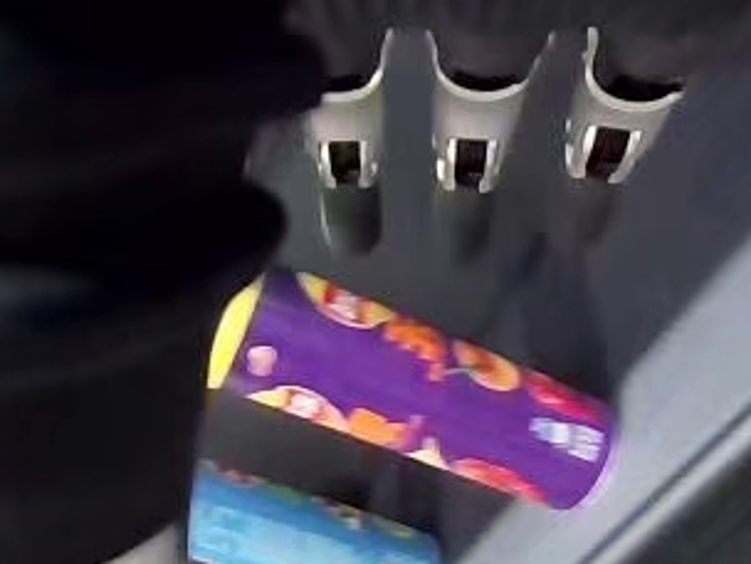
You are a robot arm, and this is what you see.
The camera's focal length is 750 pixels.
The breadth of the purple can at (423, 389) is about 6.0 cm.
